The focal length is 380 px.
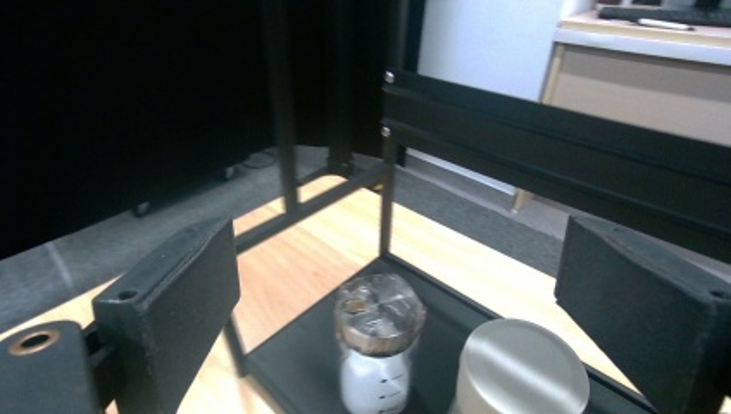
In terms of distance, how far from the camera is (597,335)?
8.5 cm

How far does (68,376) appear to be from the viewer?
0.049m

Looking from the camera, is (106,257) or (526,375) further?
(106,257)

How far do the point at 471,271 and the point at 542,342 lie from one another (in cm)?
26.9

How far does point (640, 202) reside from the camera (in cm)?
21.7

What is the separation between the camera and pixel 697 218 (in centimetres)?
20.3

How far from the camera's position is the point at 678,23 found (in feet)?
3.708

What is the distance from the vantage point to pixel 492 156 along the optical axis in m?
0.273

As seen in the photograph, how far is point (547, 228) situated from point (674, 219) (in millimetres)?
1531

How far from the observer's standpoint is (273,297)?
43.0 cm

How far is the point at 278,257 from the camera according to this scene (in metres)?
0.490

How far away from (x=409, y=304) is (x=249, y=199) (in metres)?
1.546

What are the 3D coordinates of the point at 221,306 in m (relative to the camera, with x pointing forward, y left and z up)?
(0.086, 0.033, -0.023)

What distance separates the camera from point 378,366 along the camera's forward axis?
9.84 inches

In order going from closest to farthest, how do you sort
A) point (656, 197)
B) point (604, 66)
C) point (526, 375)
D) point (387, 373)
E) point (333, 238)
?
point (526, 375) < point (656, 197) < point (387, 373) < point (333, 238) < point (604, 66)

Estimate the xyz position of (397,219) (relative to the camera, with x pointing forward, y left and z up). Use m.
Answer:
(0.553, -0.047, -0.019)

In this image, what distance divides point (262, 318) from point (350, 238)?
16.6 cm

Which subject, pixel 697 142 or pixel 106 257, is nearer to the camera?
pixel 697 142

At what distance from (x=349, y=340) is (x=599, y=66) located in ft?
4.615

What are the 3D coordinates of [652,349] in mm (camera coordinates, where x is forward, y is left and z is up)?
(71, -55, -27)

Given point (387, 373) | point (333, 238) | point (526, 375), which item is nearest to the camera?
point (526, 375)

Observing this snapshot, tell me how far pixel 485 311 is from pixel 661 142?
9.35 inches

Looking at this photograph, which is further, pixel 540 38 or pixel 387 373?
pixel 540 38
